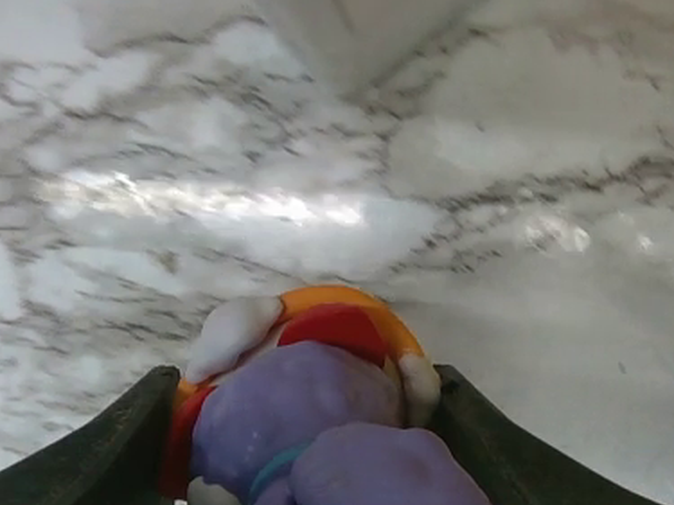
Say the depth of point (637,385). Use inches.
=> ~7.9 inches.
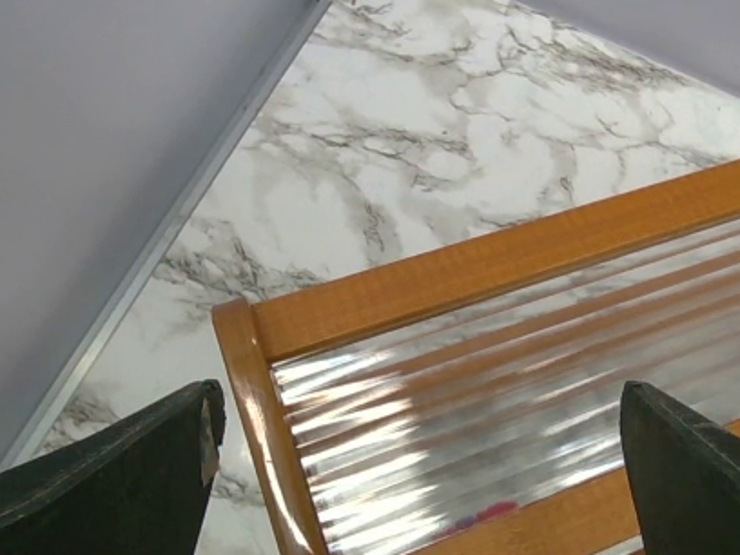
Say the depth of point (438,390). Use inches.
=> ~8.9 inches.
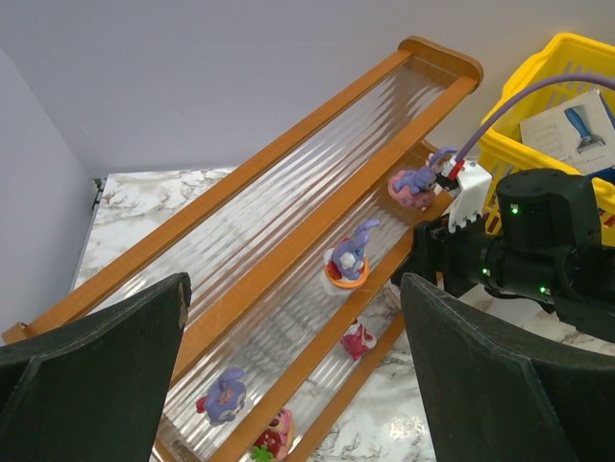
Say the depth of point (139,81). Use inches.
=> ~23.4 inches.
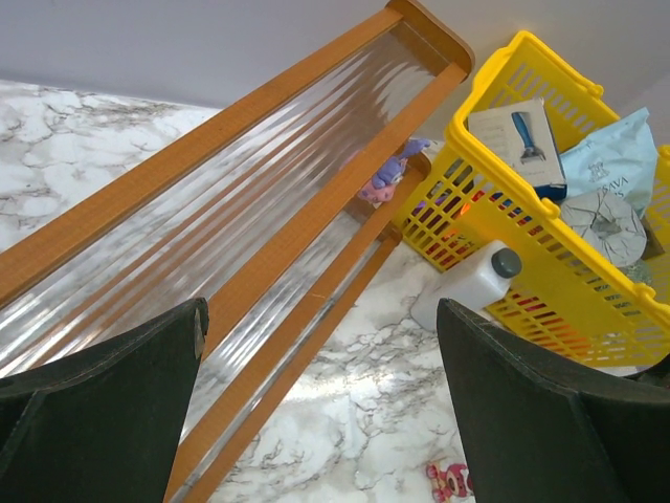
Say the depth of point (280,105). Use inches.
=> ~11.6 inches.
